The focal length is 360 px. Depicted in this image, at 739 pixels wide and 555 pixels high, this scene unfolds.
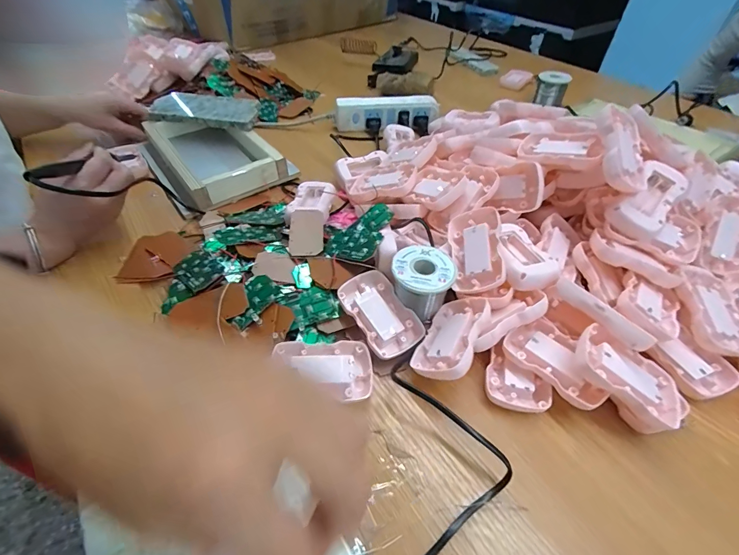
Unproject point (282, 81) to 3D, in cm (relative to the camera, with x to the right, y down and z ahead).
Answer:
(-19.4, -43.7, 80.8)

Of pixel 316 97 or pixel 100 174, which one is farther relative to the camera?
pixel 316 97

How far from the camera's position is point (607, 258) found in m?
0.368

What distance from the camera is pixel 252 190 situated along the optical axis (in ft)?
1.760

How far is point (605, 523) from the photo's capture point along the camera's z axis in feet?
0.872

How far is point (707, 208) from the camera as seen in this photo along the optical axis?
1.380 ft

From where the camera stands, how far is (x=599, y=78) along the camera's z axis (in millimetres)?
1027

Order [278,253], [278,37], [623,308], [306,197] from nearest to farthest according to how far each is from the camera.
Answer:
[623,308], [278,253], [306,197], [278,37]

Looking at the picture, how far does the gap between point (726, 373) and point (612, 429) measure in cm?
13.3

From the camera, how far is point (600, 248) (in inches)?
14.63

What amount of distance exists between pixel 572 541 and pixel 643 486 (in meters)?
0.079

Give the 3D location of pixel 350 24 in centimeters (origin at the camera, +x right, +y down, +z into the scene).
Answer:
(-6.7, -89.0, 127.6)

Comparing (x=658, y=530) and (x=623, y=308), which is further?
(x=623, y=308)

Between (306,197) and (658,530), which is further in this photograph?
(306,197)

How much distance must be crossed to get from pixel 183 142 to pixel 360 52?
585 mm

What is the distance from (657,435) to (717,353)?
0.344ft

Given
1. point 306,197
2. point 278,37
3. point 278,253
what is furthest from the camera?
point 278,37

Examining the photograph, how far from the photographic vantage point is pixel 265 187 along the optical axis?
0.548 meters

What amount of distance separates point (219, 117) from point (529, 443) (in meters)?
0.645

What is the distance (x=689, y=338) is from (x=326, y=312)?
14.04 inches

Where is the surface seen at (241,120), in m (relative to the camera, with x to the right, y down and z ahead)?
(-0.210, -0.257, 0.595)

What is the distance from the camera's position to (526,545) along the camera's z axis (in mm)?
252

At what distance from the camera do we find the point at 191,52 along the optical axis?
2.559 ft
